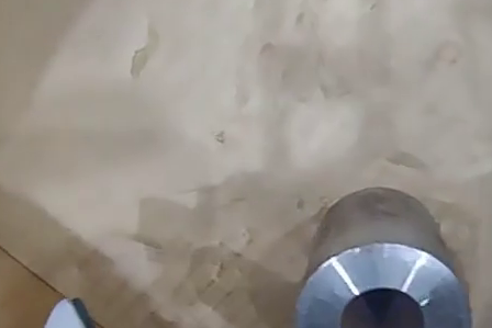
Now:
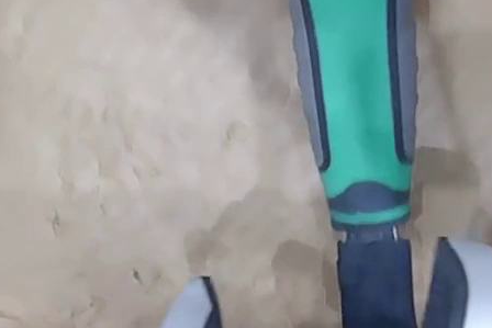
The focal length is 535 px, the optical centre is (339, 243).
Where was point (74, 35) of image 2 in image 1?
out of view
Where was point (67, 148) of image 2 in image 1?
[249, 54]
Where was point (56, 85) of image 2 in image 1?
out of view
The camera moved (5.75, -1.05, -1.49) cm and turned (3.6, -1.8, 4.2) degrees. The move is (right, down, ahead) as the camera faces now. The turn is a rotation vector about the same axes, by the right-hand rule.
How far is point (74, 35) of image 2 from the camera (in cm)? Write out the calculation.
Match in image 1: out of view, so can't triangulate
Depth by eye ≈ 14.5 cm
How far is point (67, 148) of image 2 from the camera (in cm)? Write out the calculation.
Match in image 1: (249, 54)
Lens distortion: small
With the camera's turn undone = (249, 54) rotated by (-3.6, 1.8, -4.2) degrees = (256, 98)
Shift in x = 256 − 67 = 189 px
Pixels from centre = 256 − 339 = -83 px
Depth = (focal length × move right − pixels from centre × move ahead) / shift = (535 × 5.75 − (-83) × (-1.49)) / 189 = (3076.25 − 123.67) / 189 = 2952.58 / 189 = 15.6 cm
